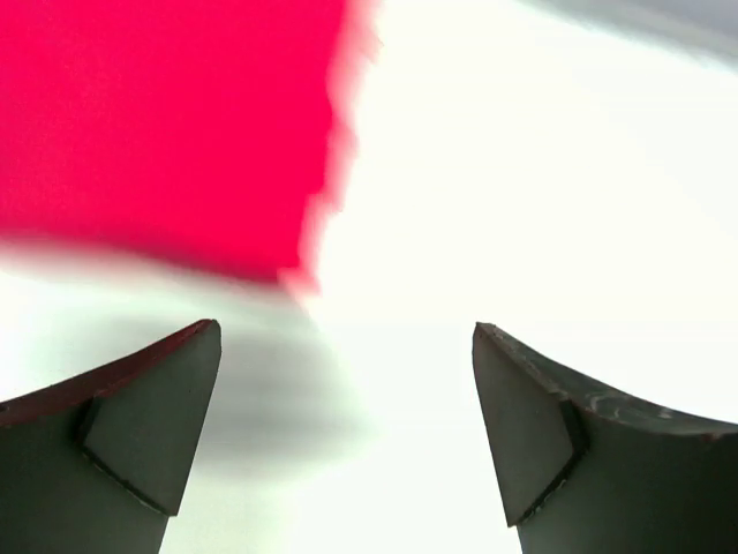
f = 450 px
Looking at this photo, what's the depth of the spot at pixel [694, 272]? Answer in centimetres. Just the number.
34.6
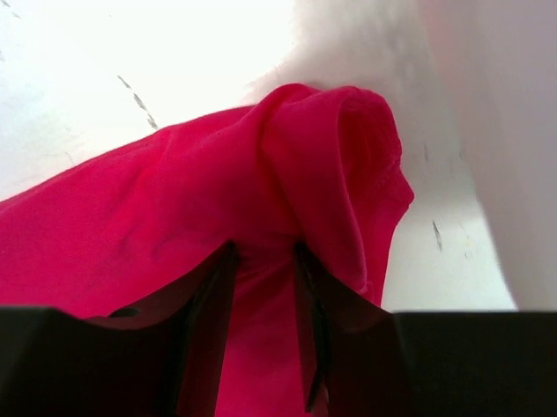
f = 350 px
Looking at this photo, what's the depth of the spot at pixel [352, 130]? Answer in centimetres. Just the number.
12.5
